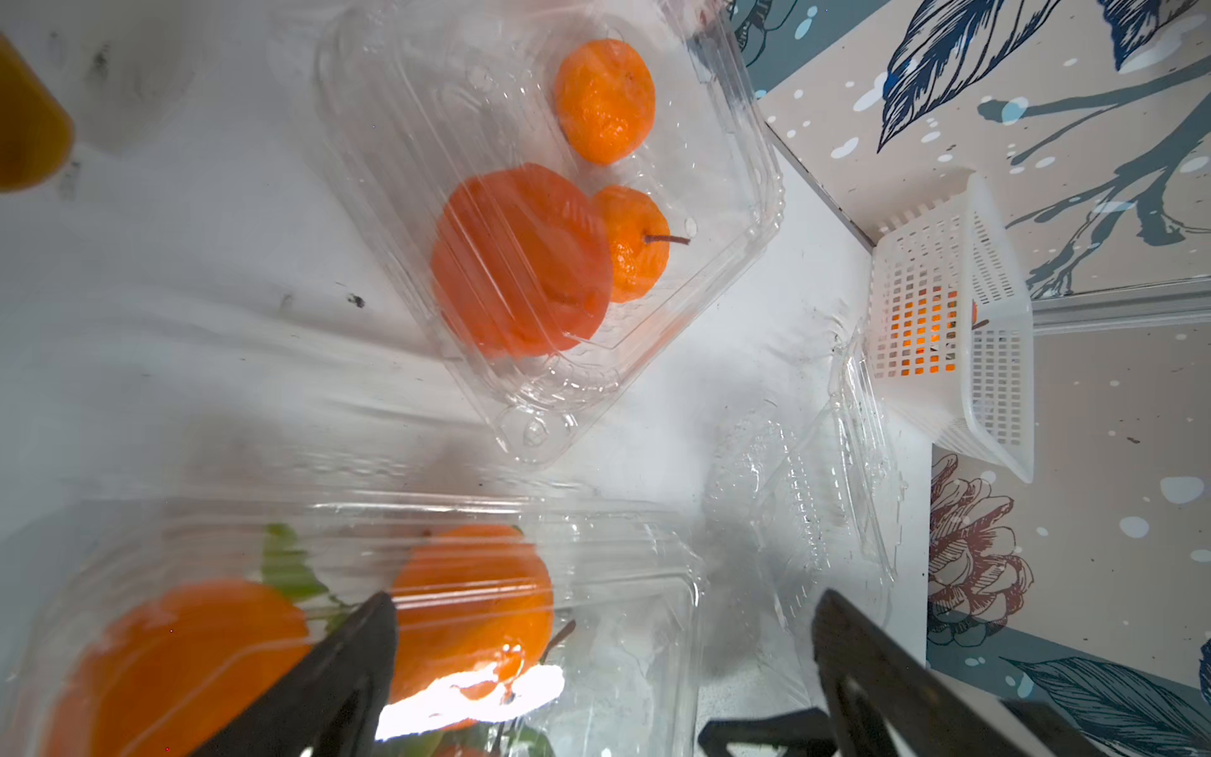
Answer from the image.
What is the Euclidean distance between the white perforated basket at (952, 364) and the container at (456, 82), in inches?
18.6in
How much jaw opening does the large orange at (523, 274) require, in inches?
2.7in
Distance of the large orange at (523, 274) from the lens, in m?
0.158m
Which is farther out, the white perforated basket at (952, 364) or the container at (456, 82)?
The white perforated basket
